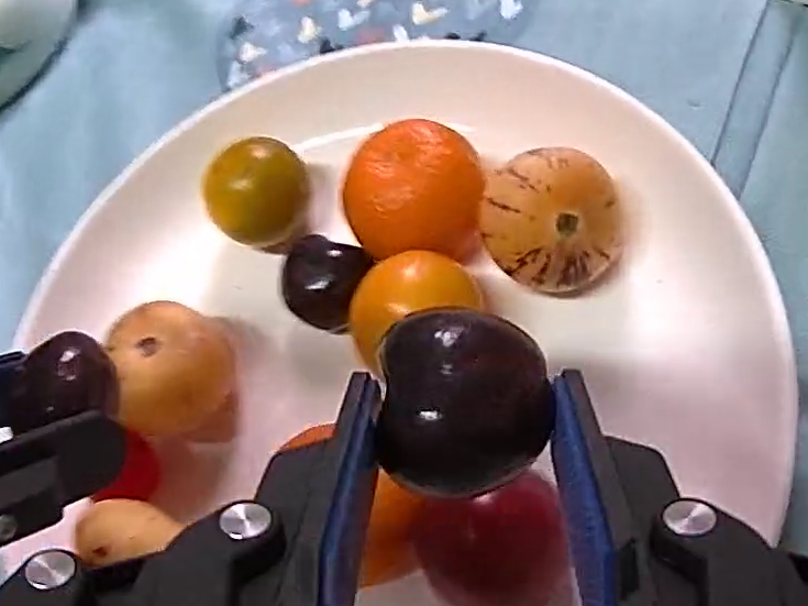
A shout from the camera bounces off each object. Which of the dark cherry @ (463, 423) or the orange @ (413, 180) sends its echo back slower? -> The orange.
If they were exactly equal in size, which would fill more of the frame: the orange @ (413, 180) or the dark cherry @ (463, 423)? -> The dark cherry.
